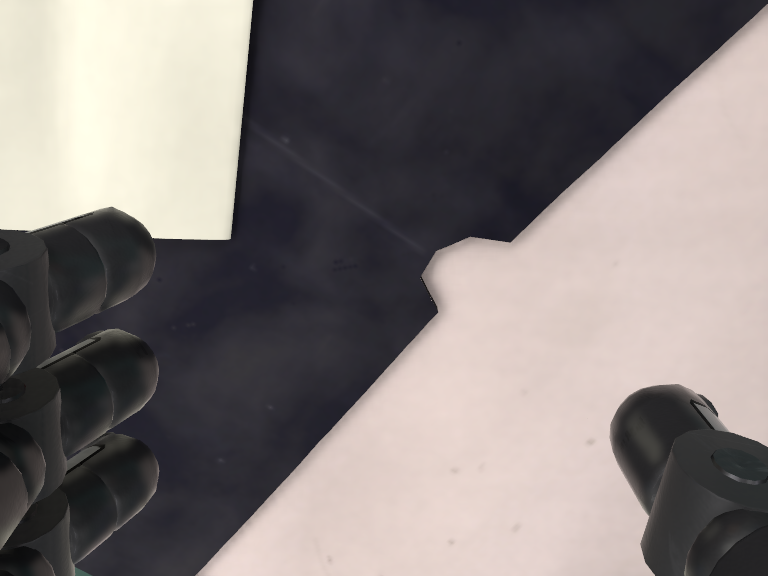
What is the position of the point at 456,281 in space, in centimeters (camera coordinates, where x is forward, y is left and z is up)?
(22.7, -2.3, 0.2)

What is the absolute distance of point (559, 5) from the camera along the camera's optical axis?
0.190 metres

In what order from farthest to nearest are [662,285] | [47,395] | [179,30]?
[662,285] → [179,30] → [47,395]

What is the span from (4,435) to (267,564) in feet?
0.630

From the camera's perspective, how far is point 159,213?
20.2cm

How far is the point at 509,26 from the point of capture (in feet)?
0.629

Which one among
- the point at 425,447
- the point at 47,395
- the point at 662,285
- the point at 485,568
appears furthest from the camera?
the point at 485,568

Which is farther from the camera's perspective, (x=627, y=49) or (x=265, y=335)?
(x=265, y=335)

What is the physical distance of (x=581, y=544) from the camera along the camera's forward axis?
0.272 m

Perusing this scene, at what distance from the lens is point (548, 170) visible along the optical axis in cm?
20.8

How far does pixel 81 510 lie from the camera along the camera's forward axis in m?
0.124

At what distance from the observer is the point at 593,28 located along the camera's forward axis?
0.192 meters

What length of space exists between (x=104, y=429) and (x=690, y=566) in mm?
93

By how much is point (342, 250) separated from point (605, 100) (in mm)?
85

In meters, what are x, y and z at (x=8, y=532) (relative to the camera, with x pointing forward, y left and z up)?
(0.098, 0.050, -0.033)

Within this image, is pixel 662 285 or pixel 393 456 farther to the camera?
pixel 393 456

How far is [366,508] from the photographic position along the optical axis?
0.865ft

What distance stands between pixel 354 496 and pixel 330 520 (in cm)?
1.4

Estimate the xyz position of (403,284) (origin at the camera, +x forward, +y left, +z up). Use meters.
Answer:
(0.222, -0.006, 0.001)

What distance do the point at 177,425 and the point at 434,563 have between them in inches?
4.33

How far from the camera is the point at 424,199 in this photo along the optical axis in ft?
0.693

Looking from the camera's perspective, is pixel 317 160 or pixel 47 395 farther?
pixel 317 160

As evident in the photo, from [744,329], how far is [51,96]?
215 mm
